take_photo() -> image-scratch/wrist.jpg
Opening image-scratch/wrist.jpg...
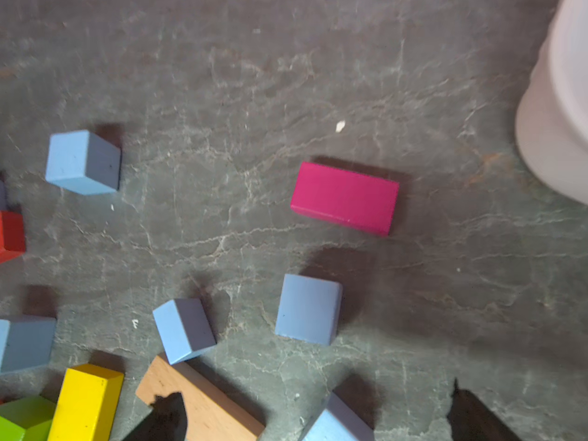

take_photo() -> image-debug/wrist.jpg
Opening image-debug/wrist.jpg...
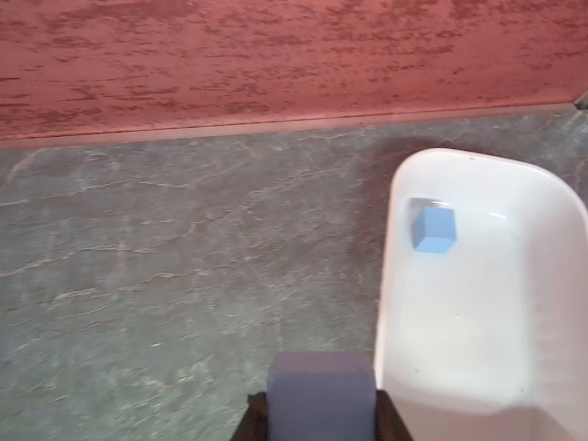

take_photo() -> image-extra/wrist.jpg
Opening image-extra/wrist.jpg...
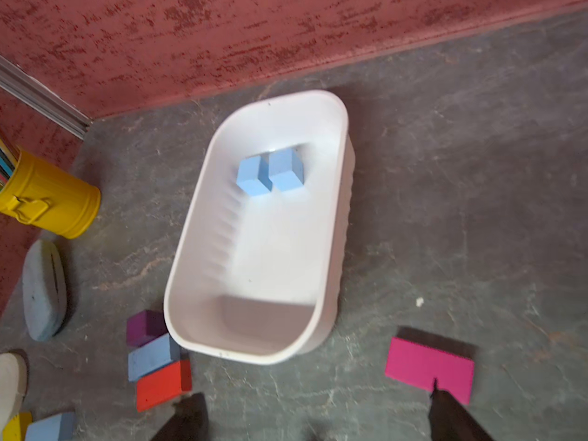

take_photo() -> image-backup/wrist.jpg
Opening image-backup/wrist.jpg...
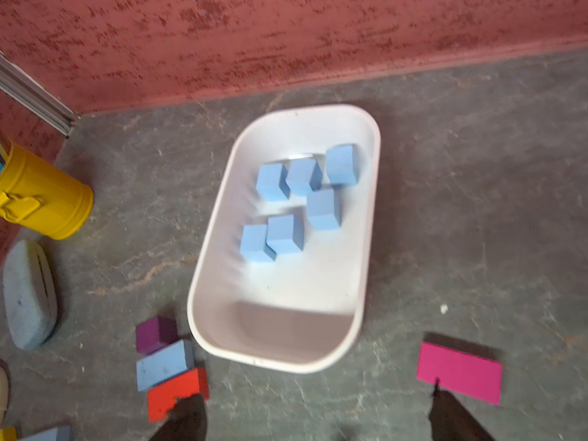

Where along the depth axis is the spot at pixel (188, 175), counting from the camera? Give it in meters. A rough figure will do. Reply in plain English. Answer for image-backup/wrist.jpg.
It's about 0.47m away.
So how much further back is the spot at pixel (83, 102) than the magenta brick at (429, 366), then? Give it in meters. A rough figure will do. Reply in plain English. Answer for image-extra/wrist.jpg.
0.45m, approximately.
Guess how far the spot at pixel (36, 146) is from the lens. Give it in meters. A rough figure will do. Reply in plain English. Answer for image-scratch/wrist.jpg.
The camera is 0.26m from the spot at pixel (36, 146).
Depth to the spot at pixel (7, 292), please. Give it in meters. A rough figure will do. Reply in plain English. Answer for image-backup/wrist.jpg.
0.44m.
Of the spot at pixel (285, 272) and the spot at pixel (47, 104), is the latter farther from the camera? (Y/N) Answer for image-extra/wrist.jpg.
Y
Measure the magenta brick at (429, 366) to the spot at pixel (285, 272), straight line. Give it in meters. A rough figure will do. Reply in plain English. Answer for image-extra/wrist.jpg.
It comes to 0.16m.
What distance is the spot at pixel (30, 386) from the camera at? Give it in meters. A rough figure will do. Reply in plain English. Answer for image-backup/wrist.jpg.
The depth is 0.41m.
